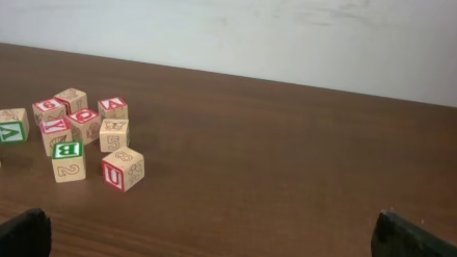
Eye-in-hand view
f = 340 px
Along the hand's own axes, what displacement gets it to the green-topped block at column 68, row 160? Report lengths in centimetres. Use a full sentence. It's 14.8 centimetres to the left, 12.7 centimetres down and 21.9 centimetres forward in the gripper's frame.
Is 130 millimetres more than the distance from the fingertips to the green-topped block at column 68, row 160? No
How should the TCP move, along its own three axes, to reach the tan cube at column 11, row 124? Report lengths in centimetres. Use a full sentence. You'd move 23.6 centimetres to the left, 11.5 centimetres down and 27.7 centimetres forward.
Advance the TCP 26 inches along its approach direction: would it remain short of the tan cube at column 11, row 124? No
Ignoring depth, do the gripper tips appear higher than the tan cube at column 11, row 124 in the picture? No.
